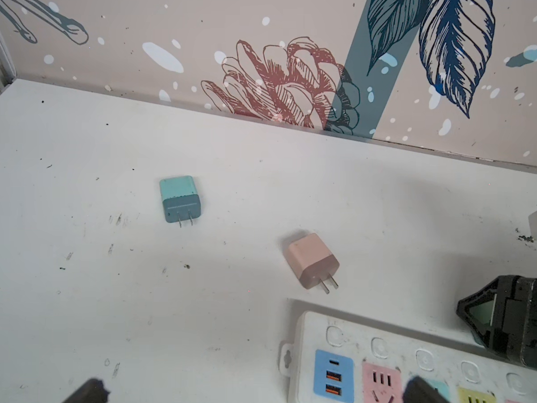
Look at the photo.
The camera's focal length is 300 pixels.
(1) Need depth of the teal plug at pixel <180, 197> from the camera.
Solution: It's roughly 13.6 inches from the lens.
(2) How wide does the teal plug at pixel <180, 197> measure?
Solution: I'd estimate 1.6 inches.
(3) Does the pink plug at pixel <310, 260> fit in 0.87 inches of space side to side?
Solution: No.
(4) Can you tell how far the pink plug at pixel <310, 260> is from the camera?
Solution: Somewhere near 12.6 inches.
(5) How far does the strip at pixel <380, 386> lie from the point of view of this shot?
Solution: Approximately 10.0 inches.
